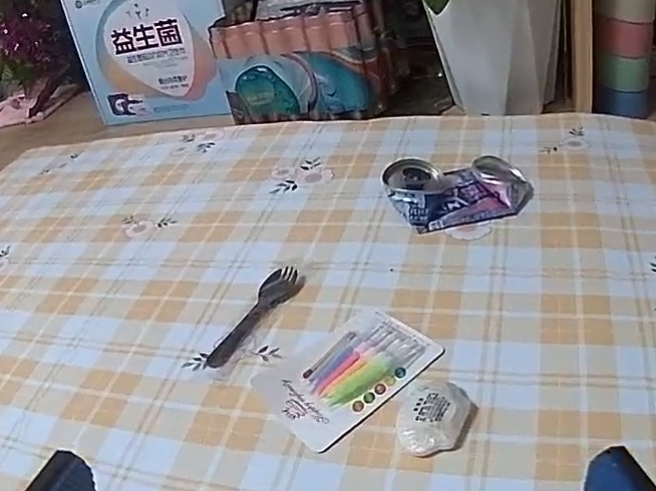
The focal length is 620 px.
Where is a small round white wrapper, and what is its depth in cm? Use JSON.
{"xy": [432, 422], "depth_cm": 33.6}
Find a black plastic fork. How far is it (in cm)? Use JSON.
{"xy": [257, 317], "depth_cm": 45.0}
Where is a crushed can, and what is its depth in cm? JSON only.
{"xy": [457, 193], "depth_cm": 51.9}
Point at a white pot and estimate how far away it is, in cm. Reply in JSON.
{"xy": [493, 41], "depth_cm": 62.4}
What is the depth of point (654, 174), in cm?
51.9
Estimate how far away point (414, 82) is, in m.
0.810
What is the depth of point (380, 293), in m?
0.451
